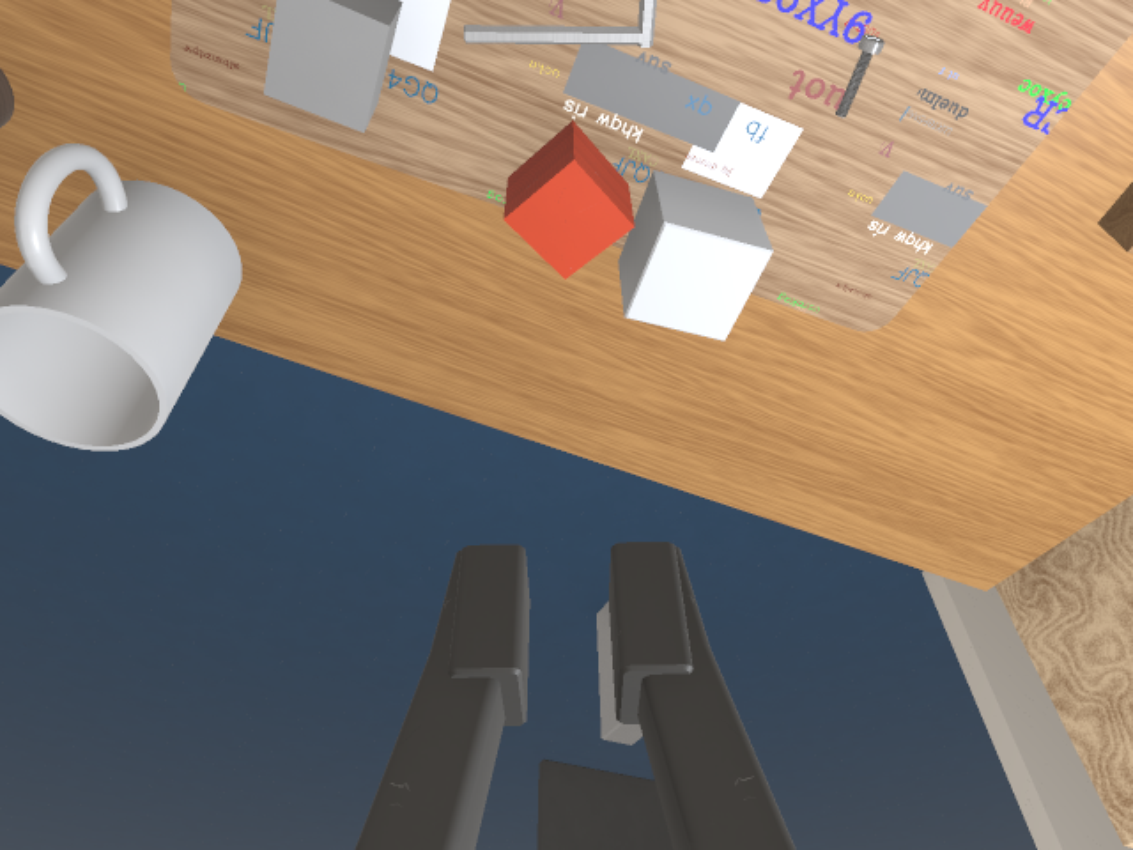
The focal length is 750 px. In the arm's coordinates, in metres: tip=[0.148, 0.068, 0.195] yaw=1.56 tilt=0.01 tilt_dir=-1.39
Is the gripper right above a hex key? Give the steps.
Hex key: pixel (569, 32)
Going straight down, the gripper lands at: (563, 29)
Error right in the image ≈ 0.003 m
Error up in the image ≈ -0.001 m
Image right, in the arm's axes = (cos(yaw), sin(yaw)) = (cos(1.56), sin(1.56)) = (0.011, 1.000)
Image up, in the arm's axes = (-sin(yaw), cos(yaw)) = (-1.000, 0.011)
Move = error right · image right + error up · image up = 0.003 · (0.011, 1.000) + (-0.001) · (-1.000, 0.011) = (0.001, 0.003) m
Goal = tip + move = (0.148, 0.068) + (0.001, 0.003) = (0.149, 0.071) m
Length of the move = √(0.001² + 0.003²) = 0.003 m
Lined up (within 0.02 m)? 0.003 < 0.02, so yes
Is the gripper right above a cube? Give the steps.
Cube: pixel (691, 257)
Going straight down, the gripper lands at: (563, 29)
Error right in the image ≈ 0.054 m
Error up in the image ≈ -0.077 m
Image right, in the arm's axes = (cos(yaw), sin(yaw)) = (cos(1.56), sin(1.56)) = (0.011, 1.000)
Image up, in the arm's axes = (-sin(yaw), cos(yaw)) = (-1.000, 0.011)
Move = error right · image right + error up · image up = 0.054 · (0.011, 1.000) + (-0.077) · (-1.000, 0.011) = (0.078, 0.053) m
Goal = tip + move = (0.148, 0.068) + (0.078, 0.053) = (0.226, 0.121) m
Length of the move = √(0.078² + 0.053²) = 0.094 m
Lined up (within 0.02 m)? 0.094 ≥ 0.02, so no
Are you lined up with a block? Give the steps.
Block: pixel (569, 202)
Going straight down, the gripper lands at: (563, 29)
Error right in the image ≈ 0.002 m
Error up in the image ≈ -0.057 m
Image right, in the arm's axes = (cos(yaw), sin(yaw)) = (cos(1.56), sin(1.56)) = (0.011, 1.000)
Image up, in the arm's axes = (-sin(yaw), cos(yaw)) = (-1.000, 0.011)
Move = error right · image right + error up · image up = 0.002 · (0.011, 1.000) + (-0.057) · (-1.000, 0.011) = (0.057, 0.001) m
Goal = tip + move = (0.148, 0.068) + (0.057, 0.001) = (0.205, 0.069) m
Length of the move = √(0.057² + 0.001²) = 0.057 m
Lined up (within 0.02 m)? 0.057 ≥ 0.02, so no
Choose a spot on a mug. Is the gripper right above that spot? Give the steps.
Mug: pixel (114, 285)
Going straight down, the gripper lands at: (563, 29)
Error right in the image ≈ -0.178 m
Error up in the image ≈ -0.071 m
Image right, in the arm's axes = (cos(yaw), sin(yaw)) = (cos(1.56), sin(1.56)) = (0.011, 1.000)
Image up, in the arm's axes = (-sin(yaw), cos(yaw)) = (-1.000, 0.011)
Move = error right · image right + error up · image up = -0.178 · (0.011, 1.000) + (-0.071) · (-1.000, 0.011) = (0.069, -0.179) m
Goal = tip + move = (0.148, 0.068) + (0.069, -0.179) = (0.217, -0.111) m
Length of the move = √(0.069² + (-0.179)²) = 0.192 m
Lined up (within 0.02 m)? 0.192 ≥ 0.02, so no
